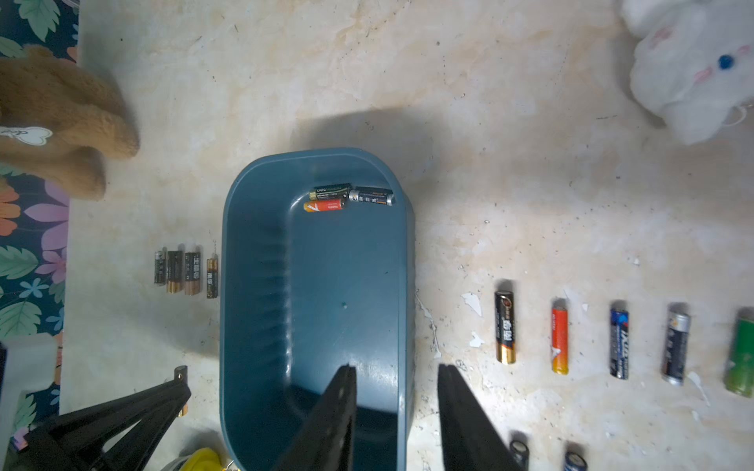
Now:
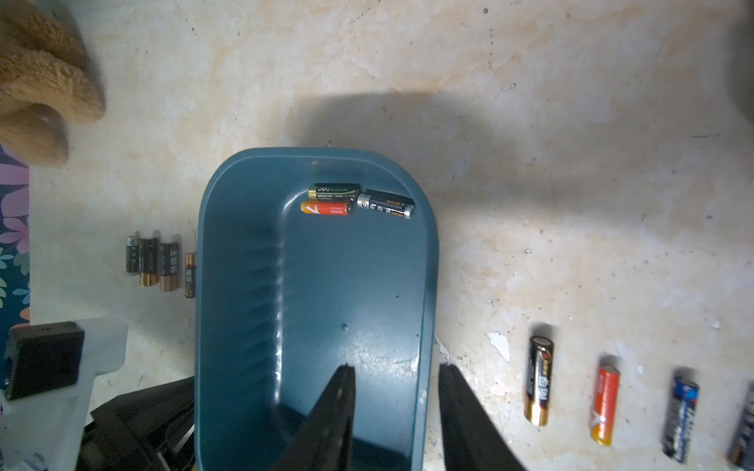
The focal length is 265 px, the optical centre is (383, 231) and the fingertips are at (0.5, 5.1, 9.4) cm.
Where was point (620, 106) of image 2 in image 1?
[542, 101]
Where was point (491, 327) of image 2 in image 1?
[465, 289]
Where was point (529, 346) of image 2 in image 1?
[495, 299]
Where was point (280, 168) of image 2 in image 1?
[287, 172]
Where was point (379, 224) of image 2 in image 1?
[367, 213]
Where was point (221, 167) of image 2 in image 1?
[240, 174]
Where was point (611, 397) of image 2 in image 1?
[563, 331]
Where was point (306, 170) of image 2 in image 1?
[307, 175]
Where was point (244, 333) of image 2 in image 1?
[258, 320]
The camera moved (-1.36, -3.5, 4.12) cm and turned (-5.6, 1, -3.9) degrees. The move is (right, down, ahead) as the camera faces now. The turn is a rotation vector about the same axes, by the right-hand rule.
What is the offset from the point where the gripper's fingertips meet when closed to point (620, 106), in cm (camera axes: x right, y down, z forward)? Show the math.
In image 1: (542, 101)
Lens distortion: small
Corrected for the turn = (542, 101) rotated by (5.6, -1, 3.9) degrees = (554, 81)
Shift in x = 554 - 620 = -66 px
Pixels from centre = 554 - 383 = 171 px
Depth = (focal length · move right - pixels from centre · move ahead) / shift = (265 · (-1.36) - 171 · 4.12) / (-66) = (-360.4 - 704.52) / (-66) = -1064.92 / (-66) = 16.1 cm
Right of the camera ≈ 14.4 cm
Down from the camera ≈ -7.1 cm
Offset = (right, down, depth) - fingertips = (14.4, -7.1, 16.1) - (0.5, 5.1, 9.4) = (13.9, -12.2, 6.7) cm
Between the fingers? no
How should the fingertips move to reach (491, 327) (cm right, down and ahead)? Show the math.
In image 1: (465, 289)
Lens distortion: small
Corrected for the turn = (465, 289) rotated by (5.6, -1, 3.9) degrees = (455, 267)
Shift in y = 267 - 327 = -60 px
Pixels from centre = 267 - 231 = 36 px
Depth = (focal length · move down - pixels from centre · move ahead) / shift = (265 · (-3.5) - 36 · 4.12) / (-60) = (-927.5 - 148.32) / (-60) = -1075.82 / (-60) = 17.9 cm
Right of the camera ≈ 7.3 cm
Down from the camera ≈ 6.1 cm
Offset = (right, down, depth) - fingertips = (7.3, 6.1, 17.9) - (0.5, 5.1, 9.4) = (6.8, 1.0, 8.5) cm
Between the fingers? no
